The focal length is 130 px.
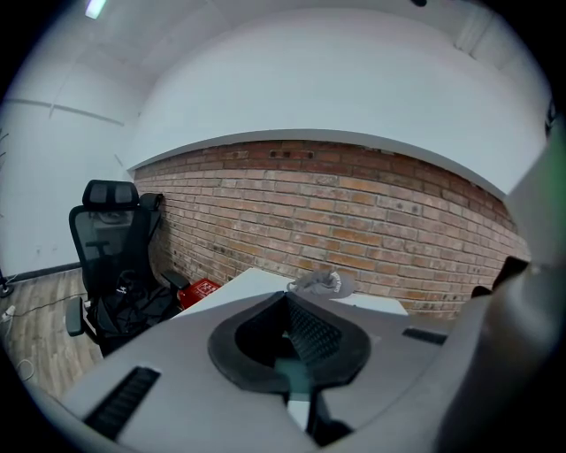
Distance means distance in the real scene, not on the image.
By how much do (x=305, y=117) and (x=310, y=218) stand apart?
44.5 centimetres

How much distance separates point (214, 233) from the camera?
809mm

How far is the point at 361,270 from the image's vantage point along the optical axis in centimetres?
56.2

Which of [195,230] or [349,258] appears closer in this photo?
[349,258]

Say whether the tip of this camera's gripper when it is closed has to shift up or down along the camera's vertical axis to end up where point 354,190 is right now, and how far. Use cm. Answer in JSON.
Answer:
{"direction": "up", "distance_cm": 21.6}

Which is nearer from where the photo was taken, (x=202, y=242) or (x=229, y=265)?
(x=229, y=265)

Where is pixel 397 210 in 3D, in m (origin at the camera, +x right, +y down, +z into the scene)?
(0.516, -0.075, 0.495)

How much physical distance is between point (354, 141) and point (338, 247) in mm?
473

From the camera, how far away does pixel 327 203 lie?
590 millimetres

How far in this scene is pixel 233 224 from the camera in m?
0.755

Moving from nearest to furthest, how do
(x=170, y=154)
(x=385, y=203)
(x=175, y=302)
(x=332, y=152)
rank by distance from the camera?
1. (x=385, y=203)
2. (x=332, y=152)
3. (x=175, y=302)
4. (x=170, y=154)

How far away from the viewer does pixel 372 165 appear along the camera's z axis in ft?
1.679

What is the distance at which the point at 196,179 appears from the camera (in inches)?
32.89

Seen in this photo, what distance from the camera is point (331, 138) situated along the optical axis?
49.1 cm

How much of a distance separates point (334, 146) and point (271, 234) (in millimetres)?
535

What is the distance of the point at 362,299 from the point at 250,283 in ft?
1.700

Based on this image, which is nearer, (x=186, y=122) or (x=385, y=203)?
(x=385, y=203)

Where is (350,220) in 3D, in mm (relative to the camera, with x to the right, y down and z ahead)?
(304, -27, 564)

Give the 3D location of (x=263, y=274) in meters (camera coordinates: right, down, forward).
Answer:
(-0.105, 0.250, 0.668)

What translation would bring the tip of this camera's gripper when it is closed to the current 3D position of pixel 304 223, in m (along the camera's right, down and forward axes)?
(0.094, -0.069, 0.519)

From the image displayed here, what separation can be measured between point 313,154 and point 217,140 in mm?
534

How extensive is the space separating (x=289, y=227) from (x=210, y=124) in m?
0.750

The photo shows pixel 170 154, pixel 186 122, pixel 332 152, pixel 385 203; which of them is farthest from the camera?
pixel 170 154

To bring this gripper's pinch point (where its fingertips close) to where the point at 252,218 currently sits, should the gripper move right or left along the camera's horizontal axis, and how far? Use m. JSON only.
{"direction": "left", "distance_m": 0.175}

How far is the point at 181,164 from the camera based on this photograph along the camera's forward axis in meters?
0.891

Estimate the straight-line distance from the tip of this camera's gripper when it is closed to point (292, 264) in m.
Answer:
0.572

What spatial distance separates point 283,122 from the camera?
1.575ft
